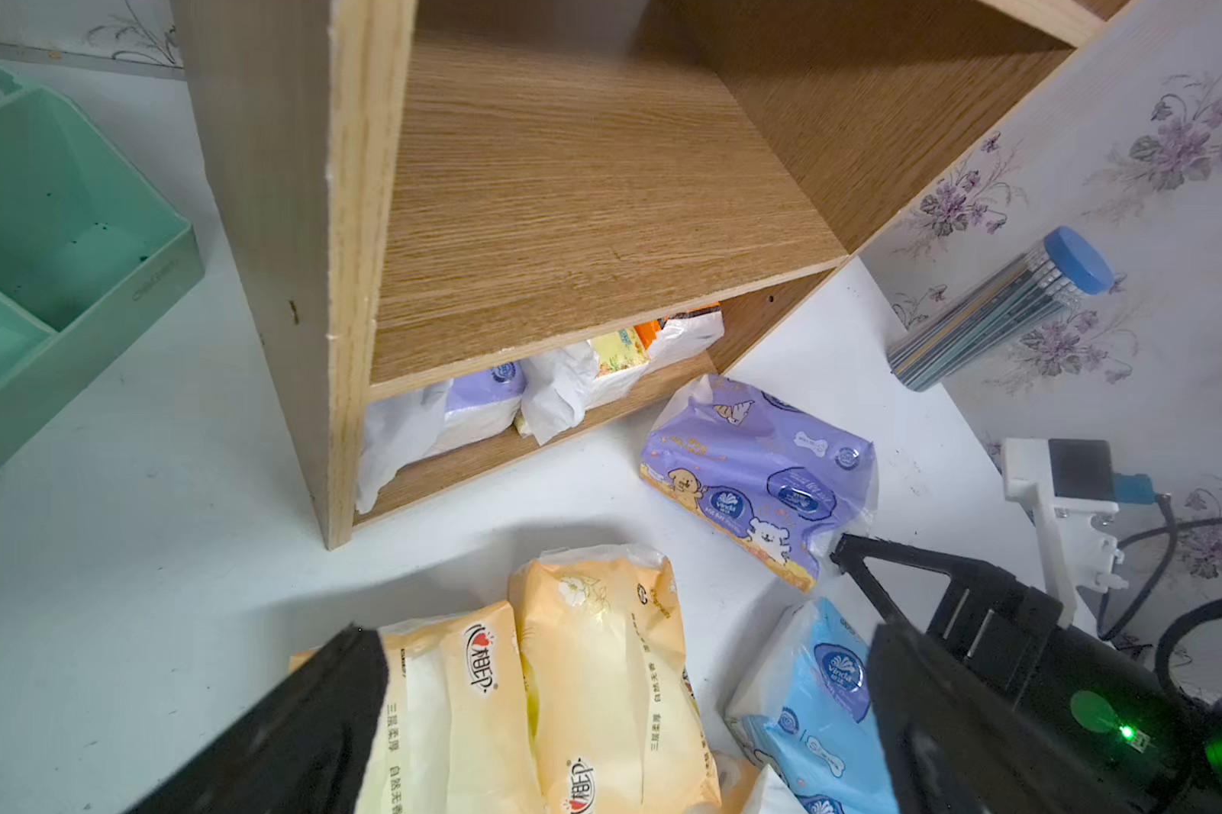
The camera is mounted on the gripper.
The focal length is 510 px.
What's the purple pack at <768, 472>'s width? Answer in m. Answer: About 0.091 metres.
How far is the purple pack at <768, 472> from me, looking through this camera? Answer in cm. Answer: It's about 32.9 centimetres away.
